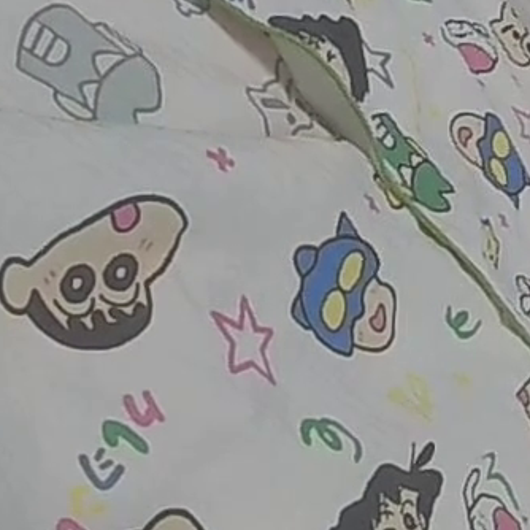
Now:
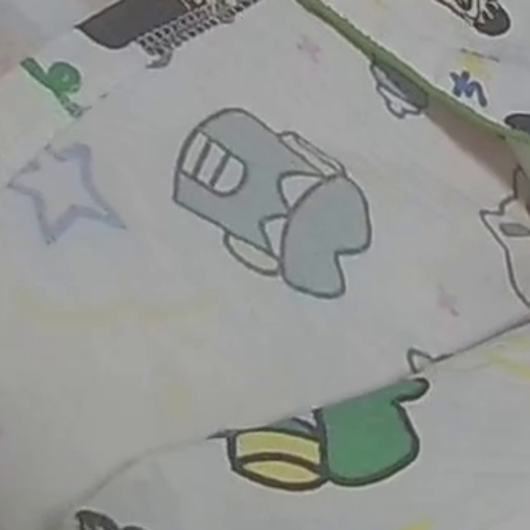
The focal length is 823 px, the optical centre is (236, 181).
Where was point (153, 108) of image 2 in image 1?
[1, 1]
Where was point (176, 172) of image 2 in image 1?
[19, 47]
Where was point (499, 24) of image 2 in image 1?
out of view
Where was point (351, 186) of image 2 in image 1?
[147, 63]
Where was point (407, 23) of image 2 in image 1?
out of view
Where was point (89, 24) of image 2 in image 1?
out of view
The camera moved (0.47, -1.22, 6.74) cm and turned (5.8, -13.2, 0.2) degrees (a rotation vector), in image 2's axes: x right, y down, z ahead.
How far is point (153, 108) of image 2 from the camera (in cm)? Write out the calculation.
In image 1: (1, 1)
Lens distortion: too large to triangulate
Estimated depth ~ 17.1 cm
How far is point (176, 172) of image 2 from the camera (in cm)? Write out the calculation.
In image 1: (19, 47)
Lens distortion: too large to triangulate
Estimated depth ~ 16.6 cm
